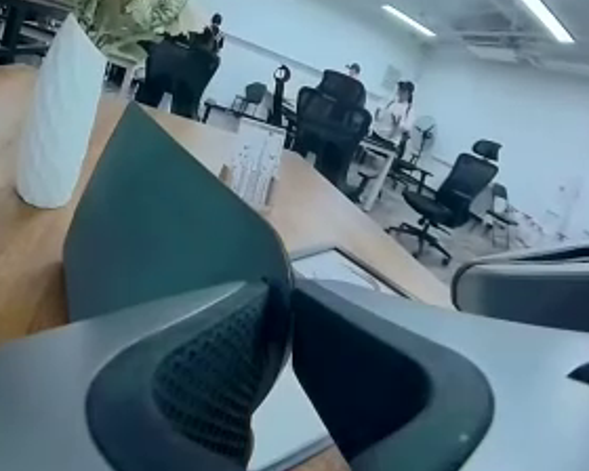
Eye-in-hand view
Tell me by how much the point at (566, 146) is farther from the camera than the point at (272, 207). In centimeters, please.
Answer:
Around 322.4 centimeters, I think.
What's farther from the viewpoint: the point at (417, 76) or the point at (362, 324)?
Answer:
the point at (417, 76)
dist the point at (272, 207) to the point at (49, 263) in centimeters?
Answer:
Best guess: 37.0 centimeters.
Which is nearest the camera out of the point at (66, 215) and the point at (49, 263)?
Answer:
The point at (49, 263) is nearer the lens.
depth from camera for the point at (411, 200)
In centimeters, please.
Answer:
I'd say 288.2 centimeters.
